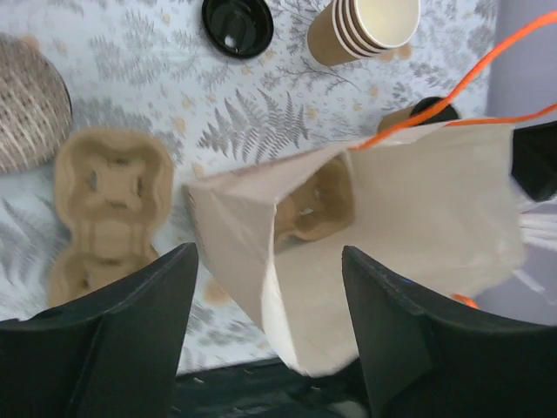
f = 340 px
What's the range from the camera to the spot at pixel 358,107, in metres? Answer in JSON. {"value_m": 0.511}
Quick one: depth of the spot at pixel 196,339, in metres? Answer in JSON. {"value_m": 0.453}
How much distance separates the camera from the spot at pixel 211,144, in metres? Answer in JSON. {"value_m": 0.430}
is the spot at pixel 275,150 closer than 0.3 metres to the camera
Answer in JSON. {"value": false}
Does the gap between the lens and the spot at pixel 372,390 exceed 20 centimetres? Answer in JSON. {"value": false}
